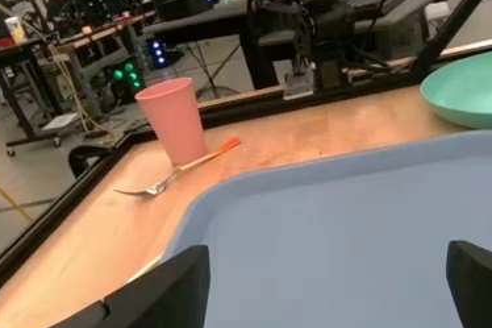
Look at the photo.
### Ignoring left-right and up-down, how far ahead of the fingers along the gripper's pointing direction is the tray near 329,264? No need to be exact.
The tray near 329,264: 21 cm.

